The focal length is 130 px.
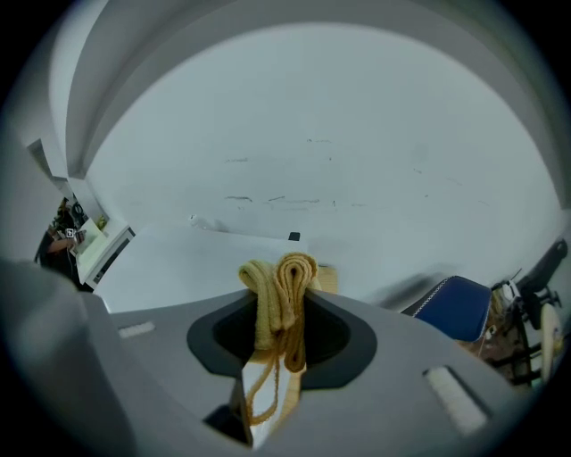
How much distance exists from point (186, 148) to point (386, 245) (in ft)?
1.931

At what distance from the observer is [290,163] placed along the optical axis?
0.250 m

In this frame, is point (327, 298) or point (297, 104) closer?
point (327, 298)

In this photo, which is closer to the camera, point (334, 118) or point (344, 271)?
point (334, 118)

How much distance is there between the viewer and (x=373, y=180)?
23.3 cm

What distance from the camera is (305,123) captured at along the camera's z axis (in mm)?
198

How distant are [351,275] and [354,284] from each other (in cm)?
7.8

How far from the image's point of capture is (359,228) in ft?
1.019

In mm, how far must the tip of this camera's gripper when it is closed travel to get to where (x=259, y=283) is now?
20

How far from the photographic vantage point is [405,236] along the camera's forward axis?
29.4 centimetres

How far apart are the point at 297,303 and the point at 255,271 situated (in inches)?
1.54

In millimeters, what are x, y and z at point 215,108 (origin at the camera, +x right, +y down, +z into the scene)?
(-138, -228, 198)

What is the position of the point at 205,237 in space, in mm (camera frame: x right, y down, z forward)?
(-140, 23, 215)

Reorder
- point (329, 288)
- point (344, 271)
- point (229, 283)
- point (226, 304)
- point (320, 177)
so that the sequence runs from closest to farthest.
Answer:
point (226, 304)
point (229, 283)
point (320, 177)
point (329, 288)
point (344, 271)

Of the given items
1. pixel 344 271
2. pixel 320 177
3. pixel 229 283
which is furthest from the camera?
pixel 344 271

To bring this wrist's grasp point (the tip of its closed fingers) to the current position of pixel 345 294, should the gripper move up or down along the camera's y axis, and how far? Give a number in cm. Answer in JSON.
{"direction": "down", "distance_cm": 26.5}

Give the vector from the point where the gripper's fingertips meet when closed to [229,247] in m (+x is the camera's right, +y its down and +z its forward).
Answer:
(-0.079, -0.018, 0.090)

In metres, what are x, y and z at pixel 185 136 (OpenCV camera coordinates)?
(-0.238, -0.210, 0.240)

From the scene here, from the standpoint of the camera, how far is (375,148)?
0.196 meters

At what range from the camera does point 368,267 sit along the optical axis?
15.81 inches

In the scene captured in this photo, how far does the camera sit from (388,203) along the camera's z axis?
25.2 cm

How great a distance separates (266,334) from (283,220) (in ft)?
0.921

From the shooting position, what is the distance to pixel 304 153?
9.12 inches

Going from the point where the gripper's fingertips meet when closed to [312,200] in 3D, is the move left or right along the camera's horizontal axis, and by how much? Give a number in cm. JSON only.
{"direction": "right", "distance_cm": 6.7}

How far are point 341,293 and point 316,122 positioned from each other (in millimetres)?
630

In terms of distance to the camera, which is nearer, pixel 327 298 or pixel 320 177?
pixel 327 298

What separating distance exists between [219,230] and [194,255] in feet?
0.829
